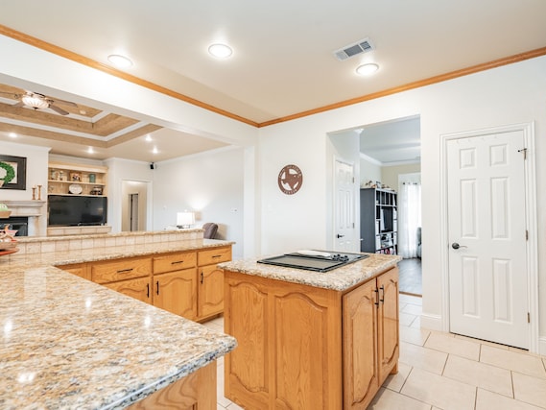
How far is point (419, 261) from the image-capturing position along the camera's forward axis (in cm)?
688

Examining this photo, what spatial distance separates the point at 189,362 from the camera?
66 centimetres

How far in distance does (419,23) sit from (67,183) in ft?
25.1

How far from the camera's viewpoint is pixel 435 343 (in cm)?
265

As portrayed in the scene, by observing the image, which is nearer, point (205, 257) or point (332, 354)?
point (332, 354)

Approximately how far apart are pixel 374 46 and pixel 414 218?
6.05 meters

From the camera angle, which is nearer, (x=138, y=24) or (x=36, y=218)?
(x=138, y=24)

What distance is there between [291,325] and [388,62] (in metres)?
2.44

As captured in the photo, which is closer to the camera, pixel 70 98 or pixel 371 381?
pixel 371 381

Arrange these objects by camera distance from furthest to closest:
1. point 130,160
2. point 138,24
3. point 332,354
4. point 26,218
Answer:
point 130,160 → point 26,218 → point 138,24 → point 332,354

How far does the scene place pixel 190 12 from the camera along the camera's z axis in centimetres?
201

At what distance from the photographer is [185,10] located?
198 cm

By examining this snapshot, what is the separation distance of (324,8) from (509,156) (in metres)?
2.08

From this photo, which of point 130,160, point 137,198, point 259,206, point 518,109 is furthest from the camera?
point 137,198

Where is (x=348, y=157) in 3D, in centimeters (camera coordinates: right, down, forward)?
(115, -71, 435)

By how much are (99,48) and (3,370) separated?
101 inches

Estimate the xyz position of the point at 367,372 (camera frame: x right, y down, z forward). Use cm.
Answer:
(55, 98, 169)

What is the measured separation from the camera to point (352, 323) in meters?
1.53

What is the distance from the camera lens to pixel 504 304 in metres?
2.57

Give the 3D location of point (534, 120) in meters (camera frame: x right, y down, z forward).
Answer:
(2.26, -0.73, 2.47)

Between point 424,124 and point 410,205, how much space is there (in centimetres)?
504

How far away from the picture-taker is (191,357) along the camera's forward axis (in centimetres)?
68

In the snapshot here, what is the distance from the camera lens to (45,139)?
17.5ft
